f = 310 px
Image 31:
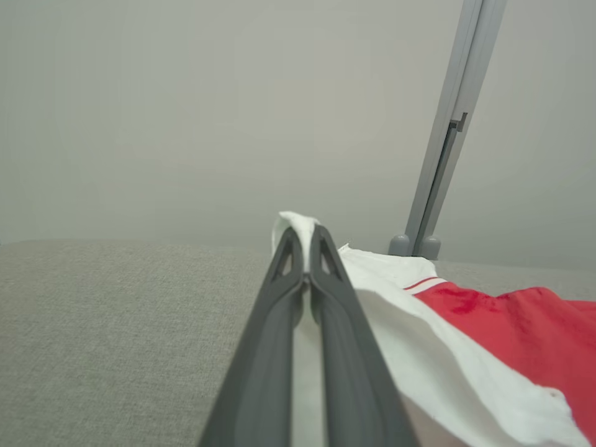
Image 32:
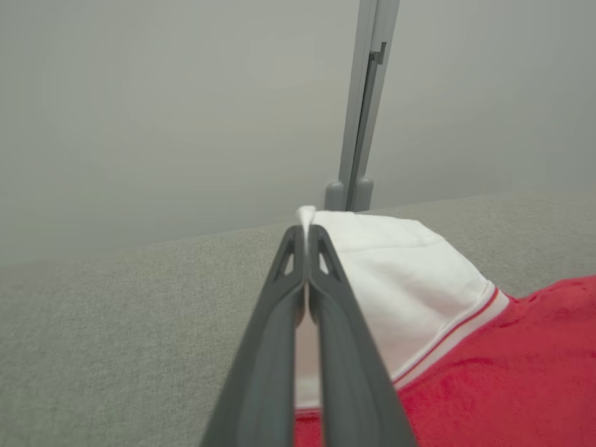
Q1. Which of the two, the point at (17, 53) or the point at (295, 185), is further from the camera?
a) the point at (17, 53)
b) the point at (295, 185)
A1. b) the point at (295, 185)

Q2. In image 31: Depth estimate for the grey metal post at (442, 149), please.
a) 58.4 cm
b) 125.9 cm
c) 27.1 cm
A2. a) 58.4 cm

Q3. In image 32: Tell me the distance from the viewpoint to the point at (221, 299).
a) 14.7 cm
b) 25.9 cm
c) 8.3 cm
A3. b) 25.9 cm

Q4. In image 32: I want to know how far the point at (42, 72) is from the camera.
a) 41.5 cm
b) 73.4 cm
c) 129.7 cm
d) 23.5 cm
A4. a) 41.5 cm

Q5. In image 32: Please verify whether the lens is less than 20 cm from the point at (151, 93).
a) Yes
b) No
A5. b) No

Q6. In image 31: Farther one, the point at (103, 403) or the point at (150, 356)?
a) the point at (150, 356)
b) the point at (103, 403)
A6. a) the point at (150, 356)

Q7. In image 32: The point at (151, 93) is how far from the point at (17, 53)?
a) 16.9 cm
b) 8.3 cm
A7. a) 16.9 cm

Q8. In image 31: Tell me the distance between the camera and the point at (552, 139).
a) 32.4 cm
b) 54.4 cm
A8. b) 54.4 cm

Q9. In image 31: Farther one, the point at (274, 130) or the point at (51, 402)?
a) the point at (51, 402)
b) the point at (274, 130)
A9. b) the point at (274, 130)

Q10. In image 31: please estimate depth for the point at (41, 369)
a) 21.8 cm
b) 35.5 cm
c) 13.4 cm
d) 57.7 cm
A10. a) 21.8 cm

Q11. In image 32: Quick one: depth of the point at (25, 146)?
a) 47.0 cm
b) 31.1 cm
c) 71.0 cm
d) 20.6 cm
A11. a) 47.0 cm

